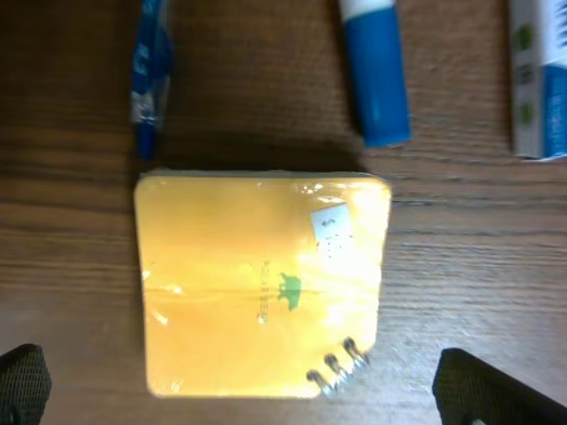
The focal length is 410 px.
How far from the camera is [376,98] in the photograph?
125mm

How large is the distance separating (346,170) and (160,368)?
0.096m

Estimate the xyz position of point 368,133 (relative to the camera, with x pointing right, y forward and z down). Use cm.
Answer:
(2.6, 13.0, -2.5)

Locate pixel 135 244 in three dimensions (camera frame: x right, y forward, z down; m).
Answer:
(-0.054, 0.143, 0.012)

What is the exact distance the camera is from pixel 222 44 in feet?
0.426

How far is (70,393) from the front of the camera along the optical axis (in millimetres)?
154

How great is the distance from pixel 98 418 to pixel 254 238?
10.5 cm

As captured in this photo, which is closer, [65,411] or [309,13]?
[309,13]

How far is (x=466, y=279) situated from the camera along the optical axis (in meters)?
0.157

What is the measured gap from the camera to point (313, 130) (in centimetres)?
13.9

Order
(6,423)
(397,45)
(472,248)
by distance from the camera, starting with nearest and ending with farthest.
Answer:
(6,423) → (397,45) → (472,248)

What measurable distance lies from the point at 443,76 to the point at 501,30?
22 millimetres

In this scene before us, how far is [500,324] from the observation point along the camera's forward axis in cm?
16.3

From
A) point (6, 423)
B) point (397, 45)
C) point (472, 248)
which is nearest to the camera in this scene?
point (6, 423)

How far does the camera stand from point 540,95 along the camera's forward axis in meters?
0.130

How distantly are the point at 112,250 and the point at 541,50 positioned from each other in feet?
0.497

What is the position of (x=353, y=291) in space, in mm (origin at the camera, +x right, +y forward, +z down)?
(23, 138, 26)

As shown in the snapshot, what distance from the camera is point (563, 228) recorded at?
0.156 metres

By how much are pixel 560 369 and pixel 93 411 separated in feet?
0.615

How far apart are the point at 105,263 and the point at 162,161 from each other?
0.143ft

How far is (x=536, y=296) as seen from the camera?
161mm

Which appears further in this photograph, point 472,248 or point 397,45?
point 472,248

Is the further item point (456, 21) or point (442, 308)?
point (442, 308)
